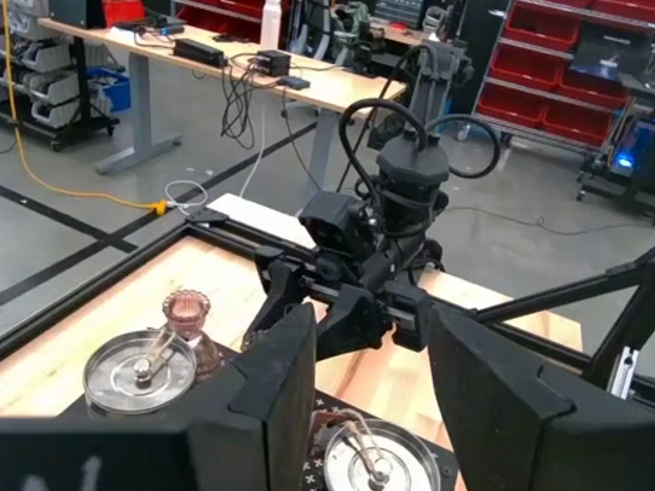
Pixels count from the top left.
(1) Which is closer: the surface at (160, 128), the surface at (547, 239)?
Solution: the surface at (547, 239)
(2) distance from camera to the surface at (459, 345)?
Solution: 0.08 meters
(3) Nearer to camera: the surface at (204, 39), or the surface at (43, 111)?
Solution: the surface at (204, 39)
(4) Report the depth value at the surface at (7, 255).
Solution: 2.21 meters
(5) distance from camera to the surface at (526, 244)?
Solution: 3.18 meters
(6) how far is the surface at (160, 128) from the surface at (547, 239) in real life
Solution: 3.13 meters
